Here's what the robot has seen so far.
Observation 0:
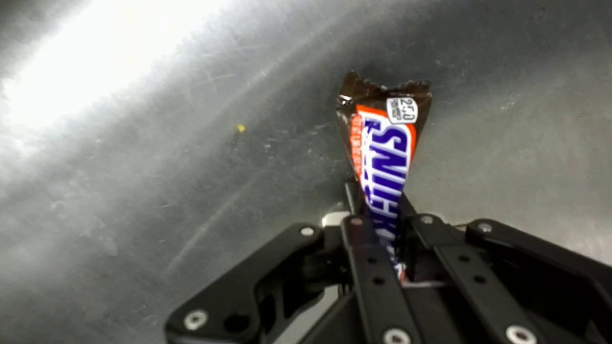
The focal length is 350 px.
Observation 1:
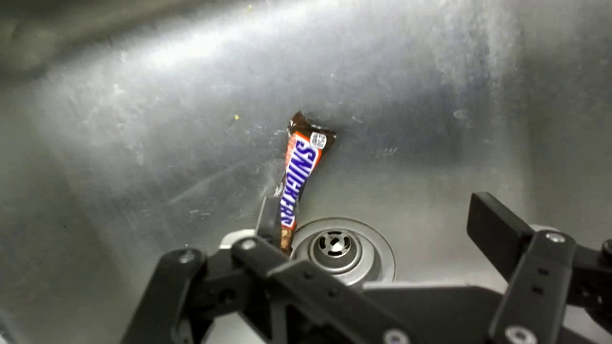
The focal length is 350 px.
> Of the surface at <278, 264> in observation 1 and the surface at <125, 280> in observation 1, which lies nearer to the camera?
the surface at <278, 264> in observation 1
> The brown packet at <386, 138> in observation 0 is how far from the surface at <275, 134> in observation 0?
0.054 m
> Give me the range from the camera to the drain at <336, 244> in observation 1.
0.332 m
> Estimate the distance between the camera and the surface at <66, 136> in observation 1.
0.279 m
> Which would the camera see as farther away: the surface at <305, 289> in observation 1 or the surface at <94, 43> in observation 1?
the surface at <94, 43> in observation 1
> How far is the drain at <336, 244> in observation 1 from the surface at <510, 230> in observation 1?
0.219 m
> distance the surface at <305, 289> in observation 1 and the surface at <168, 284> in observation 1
0.039 m
